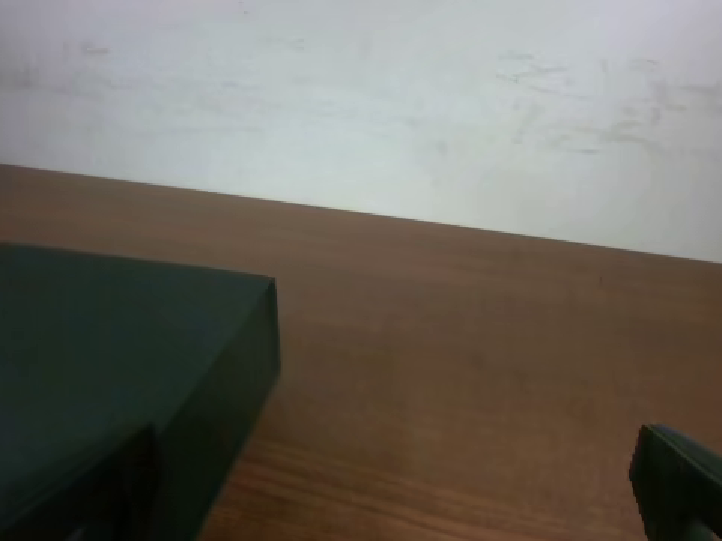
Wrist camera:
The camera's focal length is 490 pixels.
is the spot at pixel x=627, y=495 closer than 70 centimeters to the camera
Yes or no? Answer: yes
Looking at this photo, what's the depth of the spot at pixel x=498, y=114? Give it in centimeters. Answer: ~54.8 centimeters
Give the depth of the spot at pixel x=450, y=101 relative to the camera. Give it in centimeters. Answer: ~55.7 centimeters
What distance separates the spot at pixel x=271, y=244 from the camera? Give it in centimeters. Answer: ~55.8 centimeters
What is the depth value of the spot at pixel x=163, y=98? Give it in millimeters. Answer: ~654 millimeters
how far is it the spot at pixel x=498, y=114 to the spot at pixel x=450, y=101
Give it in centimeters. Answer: ~5.8 centimeters
